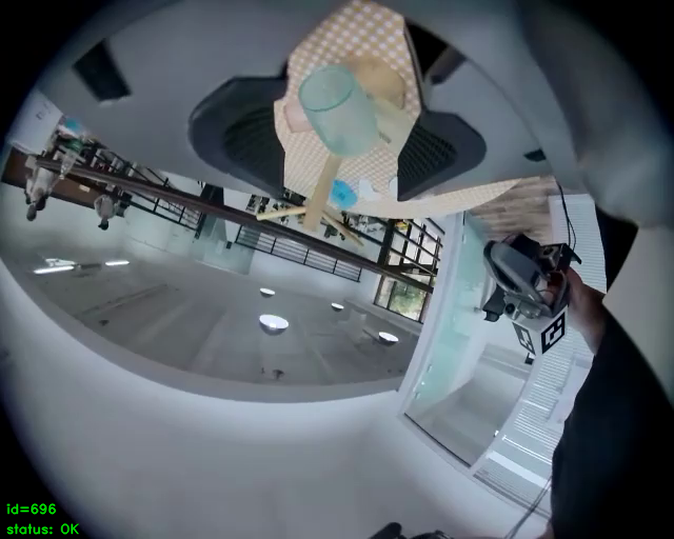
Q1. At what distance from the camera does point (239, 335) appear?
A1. 4.03 metres.

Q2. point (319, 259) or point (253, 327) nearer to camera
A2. Point (253, 327).

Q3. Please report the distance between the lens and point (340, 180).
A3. 0.59 metres.

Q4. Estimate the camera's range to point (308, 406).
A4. 1.07 metres.

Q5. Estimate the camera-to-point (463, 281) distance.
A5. 1.50 metres.

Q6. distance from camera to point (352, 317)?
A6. 5.16 metres.

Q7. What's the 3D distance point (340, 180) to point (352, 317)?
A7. 4.94 metres.

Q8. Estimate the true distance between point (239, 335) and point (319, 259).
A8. 4.52 metres.

